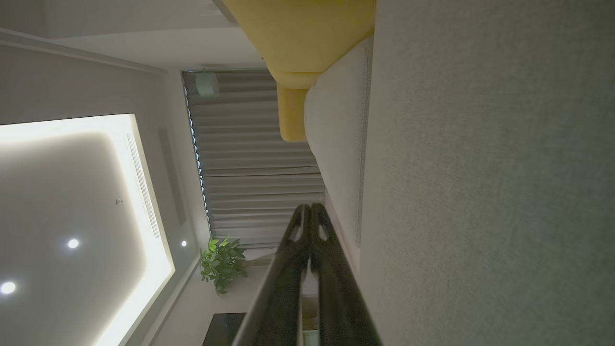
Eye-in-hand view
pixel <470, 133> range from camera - 148 mm
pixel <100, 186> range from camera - 2216 mm
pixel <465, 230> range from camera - 154 mm
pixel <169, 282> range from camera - 3381 mm
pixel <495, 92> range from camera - 128 mm
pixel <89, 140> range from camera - 2092 mm
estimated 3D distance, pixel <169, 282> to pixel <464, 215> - 4064 mm
